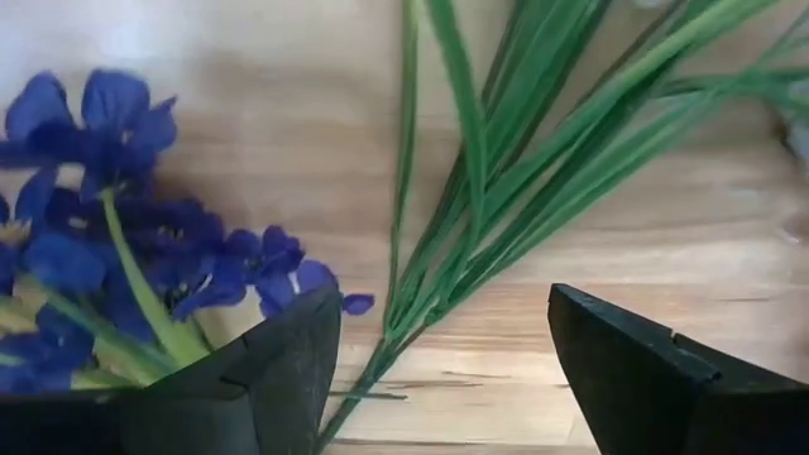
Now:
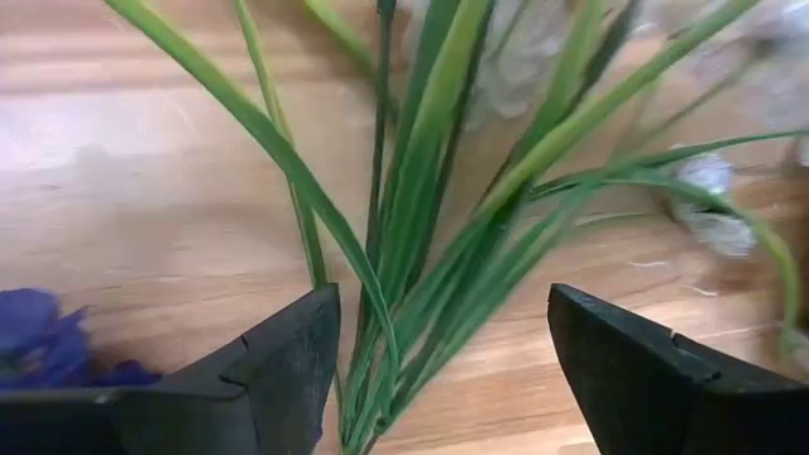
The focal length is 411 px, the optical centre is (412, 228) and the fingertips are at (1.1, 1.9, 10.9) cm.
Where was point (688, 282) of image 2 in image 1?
[775, 221]
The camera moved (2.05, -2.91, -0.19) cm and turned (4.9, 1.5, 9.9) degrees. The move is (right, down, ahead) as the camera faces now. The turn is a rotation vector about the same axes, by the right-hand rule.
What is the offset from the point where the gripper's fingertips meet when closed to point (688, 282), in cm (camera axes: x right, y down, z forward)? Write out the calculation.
Same point in image 1: (775, 221)
Lens distortion: small
With the camera's turn undone = (775, 221) rotated by (-4.9, -1.5, -9.9) degrees = (751, 196)
Parallax in y = 196 - 282 = -86 px
Pixels from centre = 196 - 228 = -32 px
Depth = (focal length * move down - pixels from centre * move ahead) / parallax = (411 * (-2.91) - (-32) * (-0.19)) / (-86) = (-1196.01 - 6.08) / (-86) = -1202.09 / (-86) = 14.0 cm
Right of the camera = (x - centre x) * depth / focal length = (688 - 412) * 14.0 / 411 = 9.4 cm
Down from the camera = (y - centre y) * depth / focal length = (282 - 228) * 14.0 / 411 = 1.8 cm
Offset = (right, down, depth) - fingertips = (9.4, 1.8, 14.0) - (1.1, 1.9, 10.9) = (8.3, -0.1, 3.1) cm
Between the fingers? no
